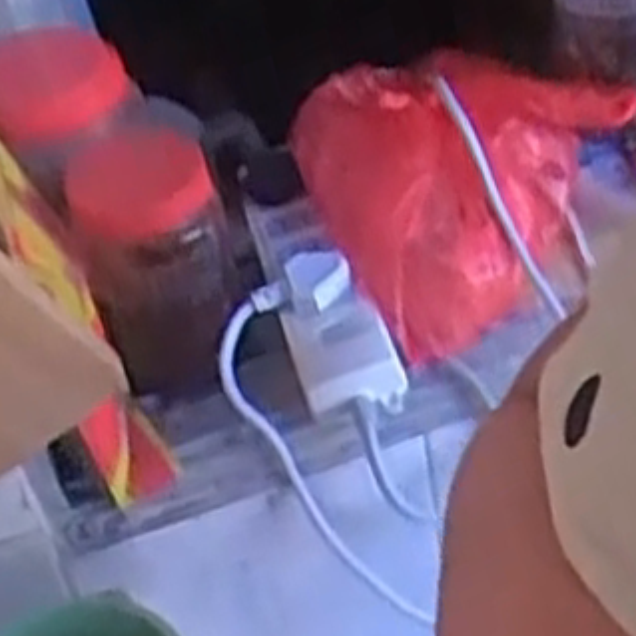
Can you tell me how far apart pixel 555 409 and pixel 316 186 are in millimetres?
506

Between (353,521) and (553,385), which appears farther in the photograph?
(353,521)

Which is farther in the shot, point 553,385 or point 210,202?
point 210,202

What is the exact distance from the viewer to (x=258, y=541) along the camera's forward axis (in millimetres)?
770

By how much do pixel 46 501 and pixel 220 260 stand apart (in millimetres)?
152

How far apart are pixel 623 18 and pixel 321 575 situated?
36.2 centimetres

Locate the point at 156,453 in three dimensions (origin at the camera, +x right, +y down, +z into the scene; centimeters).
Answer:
(-8.3, 7.1, 74.2)

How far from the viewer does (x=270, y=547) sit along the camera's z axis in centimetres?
77.6

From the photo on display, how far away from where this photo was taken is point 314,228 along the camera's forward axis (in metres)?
0.813

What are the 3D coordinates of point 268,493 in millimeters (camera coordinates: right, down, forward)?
(-26, 93, 750)

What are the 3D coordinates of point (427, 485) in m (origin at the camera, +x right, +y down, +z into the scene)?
(0.060, 0.091, 0.765)

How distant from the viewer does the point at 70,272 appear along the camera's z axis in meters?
0.698

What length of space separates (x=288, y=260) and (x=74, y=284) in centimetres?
14.2

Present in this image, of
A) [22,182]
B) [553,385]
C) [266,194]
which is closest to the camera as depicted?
[553,385]

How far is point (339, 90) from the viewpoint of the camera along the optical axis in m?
0.825

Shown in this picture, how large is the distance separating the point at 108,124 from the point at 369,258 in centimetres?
16.3

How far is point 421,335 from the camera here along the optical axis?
759 millimetres

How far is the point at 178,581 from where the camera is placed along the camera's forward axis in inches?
30.25

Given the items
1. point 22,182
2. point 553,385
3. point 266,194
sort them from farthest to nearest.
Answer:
point 266,194, point 22,182, point 553,385

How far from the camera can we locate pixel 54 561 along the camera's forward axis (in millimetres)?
731

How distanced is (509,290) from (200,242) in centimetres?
17.3

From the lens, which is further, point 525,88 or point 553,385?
point 525,88

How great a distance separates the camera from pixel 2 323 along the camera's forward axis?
0.559 meters
